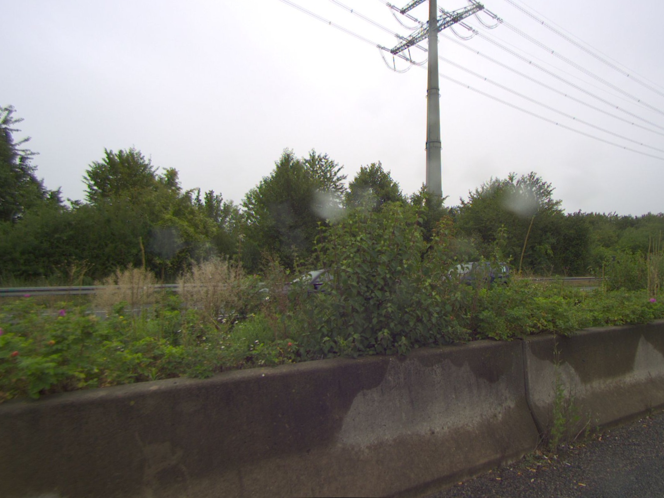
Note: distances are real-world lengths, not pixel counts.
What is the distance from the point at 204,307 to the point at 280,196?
21.9m

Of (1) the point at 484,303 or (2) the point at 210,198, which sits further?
(2) the point at 210,198

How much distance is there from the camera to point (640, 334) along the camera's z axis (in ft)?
13.8

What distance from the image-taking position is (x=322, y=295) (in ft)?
9.48

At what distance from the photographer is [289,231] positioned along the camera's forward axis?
84.1 feet

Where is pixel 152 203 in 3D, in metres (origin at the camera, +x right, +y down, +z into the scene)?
(-9.65, -2.35, 22.27)

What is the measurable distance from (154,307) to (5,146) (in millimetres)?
26512

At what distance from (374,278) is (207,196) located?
27213mm

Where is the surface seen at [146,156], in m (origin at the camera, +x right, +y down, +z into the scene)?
(-13.26, -6.38, 29.70)

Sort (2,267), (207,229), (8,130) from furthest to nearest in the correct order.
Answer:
(8,130) → (207,229) → (2,267)

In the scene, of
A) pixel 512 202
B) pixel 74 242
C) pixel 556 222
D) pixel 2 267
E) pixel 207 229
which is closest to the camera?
pixel 2 267

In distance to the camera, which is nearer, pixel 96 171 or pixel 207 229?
pixel 207 229

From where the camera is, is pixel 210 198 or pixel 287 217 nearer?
pixel 287 217

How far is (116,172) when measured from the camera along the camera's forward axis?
27.9 m

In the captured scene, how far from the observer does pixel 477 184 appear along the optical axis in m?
43.4

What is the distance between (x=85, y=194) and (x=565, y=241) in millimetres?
41104

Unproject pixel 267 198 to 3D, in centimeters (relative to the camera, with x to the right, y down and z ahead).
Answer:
(-402, -299, 2566)

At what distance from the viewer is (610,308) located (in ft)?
13.9

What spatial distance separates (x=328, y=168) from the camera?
35.4 meters

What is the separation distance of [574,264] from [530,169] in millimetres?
10926

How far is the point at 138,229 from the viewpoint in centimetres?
2114

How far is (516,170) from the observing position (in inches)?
1436

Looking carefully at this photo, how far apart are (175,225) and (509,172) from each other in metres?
29.0
